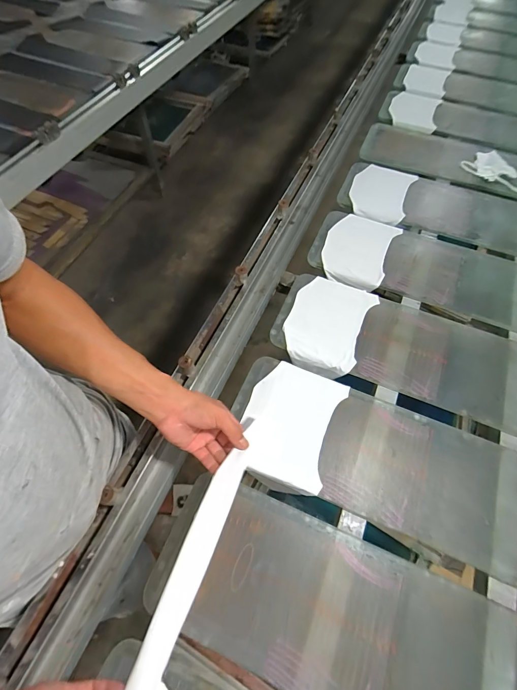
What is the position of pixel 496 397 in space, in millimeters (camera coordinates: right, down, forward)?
(431, 95, 599)

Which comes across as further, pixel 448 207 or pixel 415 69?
pixel 415 69

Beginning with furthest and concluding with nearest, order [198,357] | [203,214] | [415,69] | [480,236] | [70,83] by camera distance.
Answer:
[203,214] → [415,69] → [70,83] → [480,236] → [198,357]

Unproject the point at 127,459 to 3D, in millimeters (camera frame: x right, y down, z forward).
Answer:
(-207, 181, 522)

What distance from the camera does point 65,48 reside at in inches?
45.61

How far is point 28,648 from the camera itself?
15.91 inches

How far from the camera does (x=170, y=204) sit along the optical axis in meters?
1.886

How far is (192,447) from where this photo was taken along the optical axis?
1.534ft

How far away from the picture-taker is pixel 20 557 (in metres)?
0.317

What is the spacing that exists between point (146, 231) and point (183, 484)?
1313mm

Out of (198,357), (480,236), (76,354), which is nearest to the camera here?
(76,354)

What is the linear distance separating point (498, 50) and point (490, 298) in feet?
3.307

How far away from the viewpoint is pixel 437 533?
1.639 feet

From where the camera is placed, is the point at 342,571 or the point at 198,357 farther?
the point at 198,357

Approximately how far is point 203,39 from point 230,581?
1.547 metres

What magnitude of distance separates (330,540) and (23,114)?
131.0 centimetres

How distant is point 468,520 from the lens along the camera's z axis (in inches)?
19.96

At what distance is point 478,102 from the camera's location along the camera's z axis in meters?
1.049

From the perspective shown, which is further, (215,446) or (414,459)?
(414,459)

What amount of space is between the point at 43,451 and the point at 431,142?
47.36 inches

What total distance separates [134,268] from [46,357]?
54.39 inches

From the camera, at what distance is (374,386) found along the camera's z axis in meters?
0.624

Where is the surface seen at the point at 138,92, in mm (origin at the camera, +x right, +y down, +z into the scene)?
(-375, -788, 1035)
